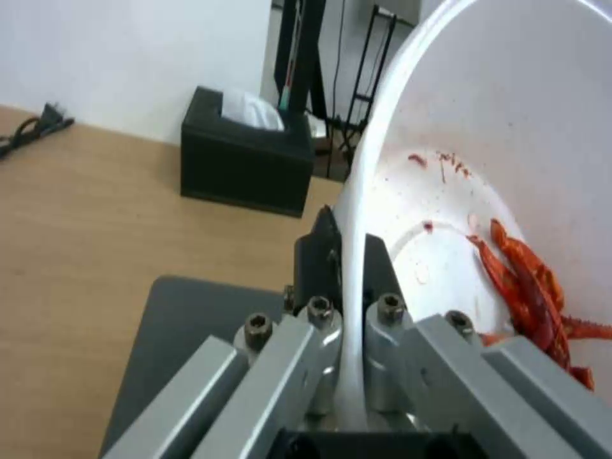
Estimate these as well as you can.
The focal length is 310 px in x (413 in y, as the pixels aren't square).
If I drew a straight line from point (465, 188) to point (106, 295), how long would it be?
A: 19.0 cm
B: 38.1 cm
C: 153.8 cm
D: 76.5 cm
B

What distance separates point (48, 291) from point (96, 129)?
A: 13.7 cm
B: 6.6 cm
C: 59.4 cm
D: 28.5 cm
D

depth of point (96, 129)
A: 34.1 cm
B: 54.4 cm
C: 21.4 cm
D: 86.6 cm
B

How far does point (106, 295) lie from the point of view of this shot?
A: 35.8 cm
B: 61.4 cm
A

